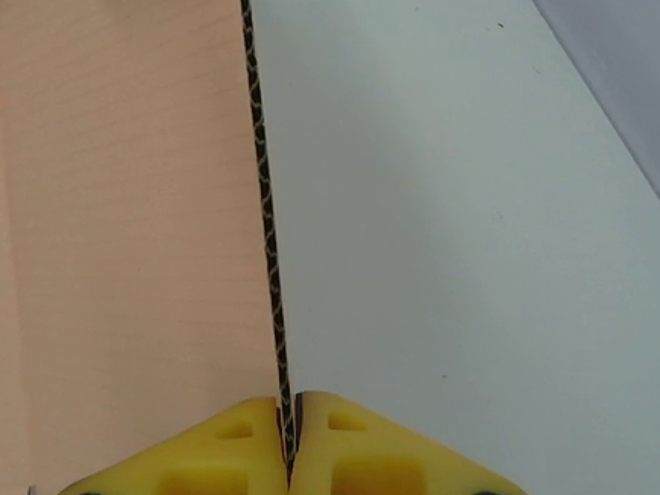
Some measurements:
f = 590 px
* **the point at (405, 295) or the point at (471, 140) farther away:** the point at (471, 140)
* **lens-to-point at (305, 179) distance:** 32 centimetres
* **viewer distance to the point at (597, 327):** 37 centimetres
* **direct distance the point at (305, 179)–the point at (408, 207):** 6 centimetres
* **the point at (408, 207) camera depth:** 34 centimetres
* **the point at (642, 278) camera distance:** 41 centimetres
